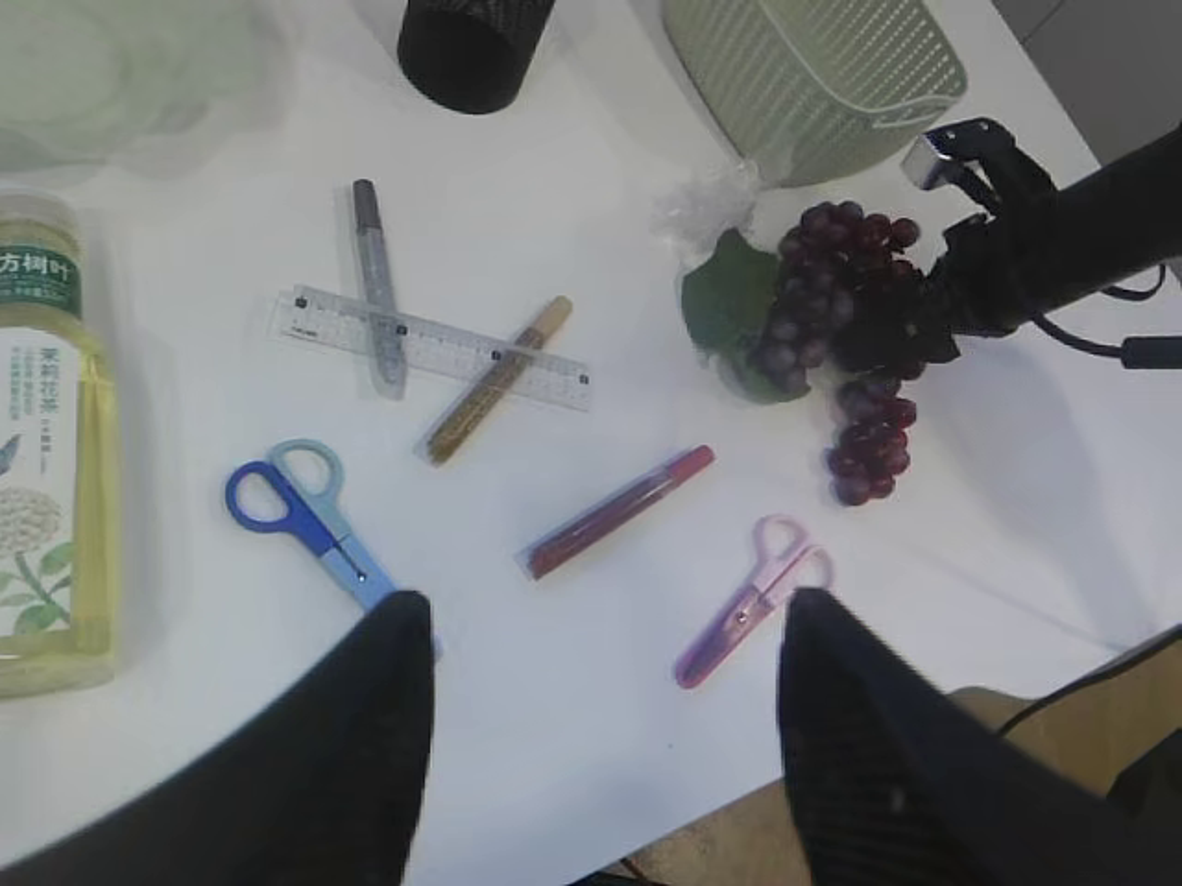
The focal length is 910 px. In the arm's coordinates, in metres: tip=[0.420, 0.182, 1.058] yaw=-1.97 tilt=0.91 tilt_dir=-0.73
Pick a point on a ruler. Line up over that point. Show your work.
Ruler: at (309, 314)
Going straight down, the gripper lands at: (306, 804)
Gap right in the image ≈ -0.034 m
Gap up in the image ≈ 0.221 m
Image right, in the arm's axes = (cos(yaw), sin(yaw)) = (cos(-1.97), sin(-1.97)) = (-0.389, -0.921)
Image up, in the arm's axes = (-sin(yaw), cos(yaw)) = (0.921, -0.389)
Move = gap right × image right + gap up × image up = -0.034 × (-0.389, -0.921) + 0.221 × (0.921, -0.389) = (0.217, -0.055) m
Target = tip + move = (0.420, 0.182) + (0.217, -0.055) = (0.637, 0.127) m
Length of the move = √(0.217² + (-0.055)²) = 0.224 m
Lined up already (within 0.02 m)? 0.224 ≥ 0.02, so no
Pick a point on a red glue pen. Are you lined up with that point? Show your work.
Red glue pen: at (577, 536)
Going straight down, the gripper lands at: (306, 804)
Gap right in the image ≈ 0.109 m
Gap up in the image ≈ 0.125 m
Image right, in the arm's axes = (cos(yaw), sin(yaw)) = (cos(-1.97), sin(-1.97)) = (-0.389, -0.921)
Image up, in the arm's axes = (-sin(yaw), cos(yaw)) = (0.921, -0.389)
Move = gap right × image right + gap up × image up = 0.109 × (-0.389, -0.921) + 0.125 × (0.921, -0.389) = (0.073, -0.149) m
Target = tip + move = (0.420, 0.182) + (0.073, -0.149) = (0.493, 0.033) m
Length of the move = √(0.073² + (-0.149)²) = 0.166 m
Lined up (within 0.02 m)? 0.166 ≥ 0.02, so no
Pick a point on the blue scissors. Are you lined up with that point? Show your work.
Blue scissors: at (314, 517)
Going straight down, the gripper lands at: (306, 804)
Gap right in the image ≈ -0.015 m
Gap up in the image ≈ 0.118 m
Image right, in the arm's axes = (cos(yaw), sin(yaw)) = (cos(-1.97), sin(-1.97)) = (-0.389, -0.921)
Image up, in the arm's axes = (-sin(yaw), cos(yaw)) = (0.921, -0.389)
Move = gap right × image right + gap up × image up = -0.015 × (-0.389, -0.921) + 0.118 × (0.921, -0.389) = (0.115, -0.032) m
Target = tip + move = (0.420, 0.182) + (0.115, -0.032) = (0.535, 0.150) m
Length of the move = √(0.115² + (-0.032)²) = 0.119 m
Lined up (within 0.02 m)? 0.119 ≥ 0.02, so no
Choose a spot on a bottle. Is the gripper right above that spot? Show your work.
Bottle: at (60, 423)
Going straight down, the gripper lands at: (306, 804)
Gap right in the image ≈ -0.114 m
Gap up in the image ≈ 0.122 m
Image right, in the arm's axes = (cos(yaw), sin(yaw)) = (cos(-1.97), sin(-1.97)) = (-0.389, -0.921)
Image up, in the arm's axes = (-sin(yaw), cos(yaw)) = (0.921, -0.389)
Move = gap right × image right + gap up × image up = -0.114 × (-0.389, -0.921) + 0.122 × (0.921, -0.389) = (0.157, 0.058) m
Target = tip + move = (0.420, 0.182) + (0.157, 0.058) = (0.577, 0.240) m
Length of the move = √(0.157² + 0.058²) = 0.167 m
Lined up (within 0.02 m)? 0.167 ≥ 0.02, so no
